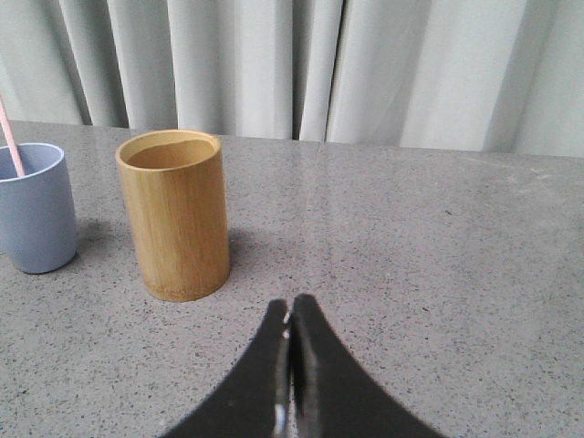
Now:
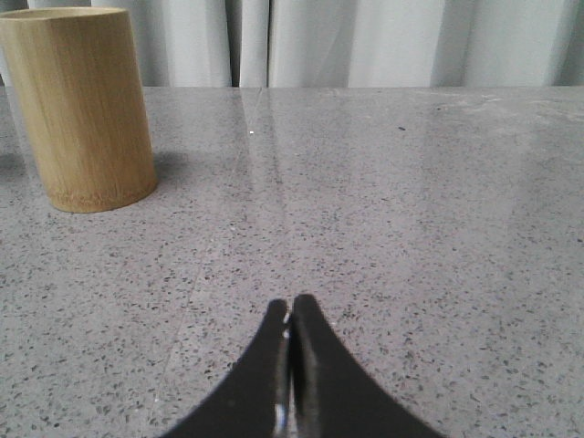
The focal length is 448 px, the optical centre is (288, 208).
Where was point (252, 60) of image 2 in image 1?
[313, 117]
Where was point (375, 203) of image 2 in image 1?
[416, 313]
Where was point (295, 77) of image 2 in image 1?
[351, 134]
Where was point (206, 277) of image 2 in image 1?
hidden
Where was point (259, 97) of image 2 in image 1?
[317, 156]
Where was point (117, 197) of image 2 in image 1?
[199, 291]
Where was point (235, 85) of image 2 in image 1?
[296, 136]
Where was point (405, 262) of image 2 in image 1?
[437, 390]
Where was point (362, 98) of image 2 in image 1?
[414, 164]
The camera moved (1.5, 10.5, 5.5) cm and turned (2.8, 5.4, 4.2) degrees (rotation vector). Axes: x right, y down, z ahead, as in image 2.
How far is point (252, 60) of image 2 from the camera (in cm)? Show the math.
In image 1: (313, 117)
Lens distortion: small
With the camera's turn undone = (313, 117) rotated by (-2.8, -5.4, -4.2) degrees = (265, 140)
Shift in y = 140 - 60 = 80 px
Pixels from centre = 140 - 208 = -68 px
Depth = (focal length * move down - pixels from centre * move ahead) / shift = (448 * 10.5 - (-68) * 5.5) / 80 = (4704 - (-374)) / 80 = 5078 / 80 = 63.5 cm
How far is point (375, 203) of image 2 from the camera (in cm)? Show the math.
In image 1: (416, 313)
Lens distortion: small
With the camera's turn undone = (416, 313) rotated by (-2.8, -5.4, -4.2) degrees = (381, 326)
Shift in y = 326 - 203 = 123 px
Pixels from centre = 326 - 208 = 118 px
Depth = (focal length * move down - pixels from centre * move ahead) / shift = (448 * 10.5 - 118 * 5.5) / 123 = (4704 - 649) / 123 = 4055 / 123 = 33.0 cm
